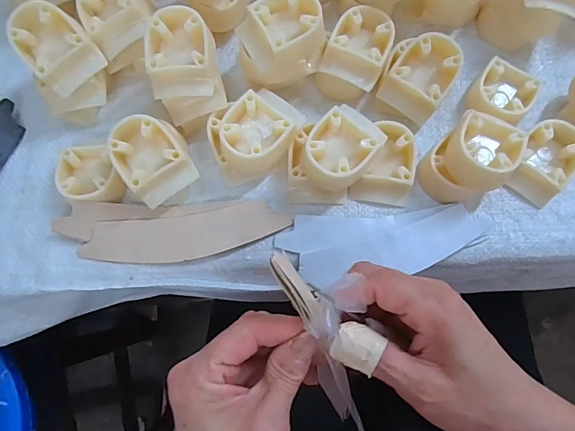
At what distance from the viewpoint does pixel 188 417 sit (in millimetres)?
195

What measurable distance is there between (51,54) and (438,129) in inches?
12.13

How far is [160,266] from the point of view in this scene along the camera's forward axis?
308 millimetres

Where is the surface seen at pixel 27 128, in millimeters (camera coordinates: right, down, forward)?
(-218, -73, 345)

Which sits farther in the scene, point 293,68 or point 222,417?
point 293,68

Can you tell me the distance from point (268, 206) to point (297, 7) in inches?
6.00

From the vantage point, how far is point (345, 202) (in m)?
0.319

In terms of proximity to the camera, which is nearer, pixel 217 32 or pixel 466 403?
pixel 466 403

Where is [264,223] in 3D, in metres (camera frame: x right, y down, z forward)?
(-0.018, 0.006, 0.312)

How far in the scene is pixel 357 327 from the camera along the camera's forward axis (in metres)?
0.210

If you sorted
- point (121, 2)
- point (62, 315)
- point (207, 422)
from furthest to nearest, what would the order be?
point (62, 315) > point (121, 2) > point (207, 422)

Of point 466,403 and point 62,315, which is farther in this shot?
point 62,315

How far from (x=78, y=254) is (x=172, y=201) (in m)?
0.080

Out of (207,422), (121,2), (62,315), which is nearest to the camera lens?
(207,422)

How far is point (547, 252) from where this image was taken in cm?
30.7

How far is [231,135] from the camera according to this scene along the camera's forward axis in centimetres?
29.6

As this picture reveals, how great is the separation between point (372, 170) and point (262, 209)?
0.295 ft

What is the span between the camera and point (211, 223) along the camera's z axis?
306 millimetres

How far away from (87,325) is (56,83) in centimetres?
79.4

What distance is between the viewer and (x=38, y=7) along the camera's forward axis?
29.3 centimetres

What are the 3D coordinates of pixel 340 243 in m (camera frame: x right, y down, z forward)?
(0.040, 0.021, 0.305)

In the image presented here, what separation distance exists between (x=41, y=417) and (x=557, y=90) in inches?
25.73

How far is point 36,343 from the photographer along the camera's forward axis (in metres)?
0.509
